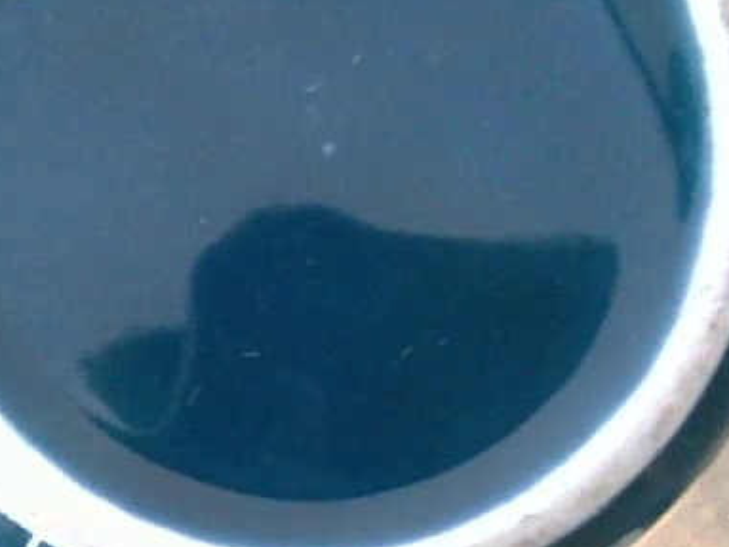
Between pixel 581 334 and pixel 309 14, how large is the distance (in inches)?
1.57

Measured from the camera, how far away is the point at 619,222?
73mm

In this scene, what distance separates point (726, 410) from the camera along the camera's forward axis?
6.9cm

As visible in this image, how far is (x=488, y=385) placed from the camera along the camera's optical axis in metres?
0.069

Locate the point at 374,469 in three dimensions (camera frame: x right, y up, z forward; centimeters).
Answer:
(0.1, -1.8, 6.5)

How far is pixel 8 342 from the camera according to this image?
2.52 inches

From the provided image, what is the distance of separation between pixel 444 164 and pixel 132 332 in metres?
0.033

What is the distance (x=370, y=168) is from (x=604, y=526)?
3.9 cm

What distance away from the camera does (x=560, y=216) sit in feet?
0.238

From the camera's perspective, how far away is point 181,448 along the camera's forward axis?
64mm

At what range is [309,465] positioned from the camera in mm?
65

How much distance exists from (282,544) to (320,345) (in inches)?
0.71

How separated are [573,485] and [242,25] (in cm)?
5.2

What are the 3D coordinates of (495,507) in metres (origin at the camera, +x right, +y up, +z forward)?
(0.011, -0.020, 0.064)

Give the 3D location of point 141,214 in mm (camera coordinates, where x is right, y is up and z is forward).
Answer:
(-21, 6, 68)

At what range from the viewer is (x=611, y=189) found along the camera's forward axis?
7.3 cm

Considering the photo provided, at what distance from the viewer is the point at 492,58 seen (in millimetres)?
74

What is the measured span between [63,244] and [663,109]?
5.7 centimetres
